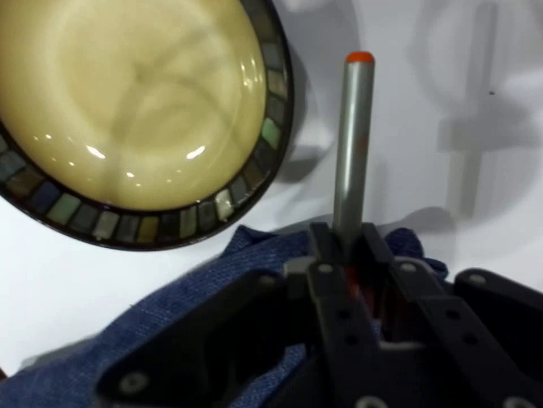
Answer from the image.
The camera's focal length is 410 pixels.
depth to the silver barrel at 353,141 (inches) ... 5.7
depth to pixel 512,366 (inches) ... 3.1
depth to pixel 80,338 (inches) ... 15.8
